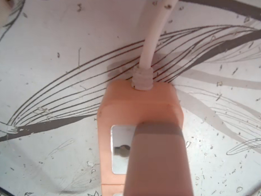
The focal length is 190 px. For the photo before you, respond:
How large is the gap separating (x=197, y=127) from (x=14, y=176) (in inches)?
6.01

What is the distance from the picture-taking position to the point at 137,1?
0.11m

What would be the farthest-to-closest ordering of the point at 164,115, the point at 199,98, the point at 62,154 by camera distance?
the point at 62,154, the point at 199,98, the point at 164,115

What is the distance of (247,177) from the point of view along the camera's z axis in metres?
0.15

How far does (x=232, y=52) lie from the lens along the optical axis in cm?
11.5

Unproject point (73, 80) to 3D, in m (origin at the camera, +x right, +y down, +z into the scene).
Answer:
(-0.037, -0.011, 0.132)

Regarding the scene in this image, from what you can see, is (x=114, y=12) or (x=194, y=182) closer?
(x=114, y=12)

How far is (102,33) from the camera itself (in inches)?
4.67

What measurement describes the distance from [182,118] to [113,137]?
0.140 ft

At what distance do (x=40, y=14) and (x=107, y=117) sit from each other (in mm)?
68

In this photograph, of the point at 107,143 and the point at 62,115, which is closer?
the point at 107,143

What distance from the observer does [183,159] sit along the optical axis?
0.08 metres

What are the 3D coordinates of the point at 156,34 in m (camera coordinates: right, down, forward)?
(0.015, -0.034, 0.109)

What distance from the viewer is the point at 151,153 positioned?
0.280 feet

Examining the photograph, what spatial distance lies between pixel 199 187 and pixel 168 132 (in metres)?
0.10

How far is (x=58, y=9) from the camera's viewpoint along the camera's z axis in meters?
0.12

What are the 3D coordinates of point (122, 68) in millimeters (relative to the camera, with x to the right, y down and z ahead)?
(-4, -18, 125)

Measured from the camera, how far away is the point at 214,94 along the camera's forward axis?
127mm

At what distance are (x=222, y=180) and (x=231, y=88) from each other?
0.271 feet

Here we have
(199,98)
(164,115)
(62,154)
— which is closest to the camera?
(164,115)

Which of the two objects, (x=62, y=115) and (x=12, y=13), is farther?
(x=62, y=115)

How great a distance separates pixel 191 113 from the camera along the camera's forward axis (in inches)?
5.27

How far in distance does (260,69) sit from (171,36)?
6.6 centimetres
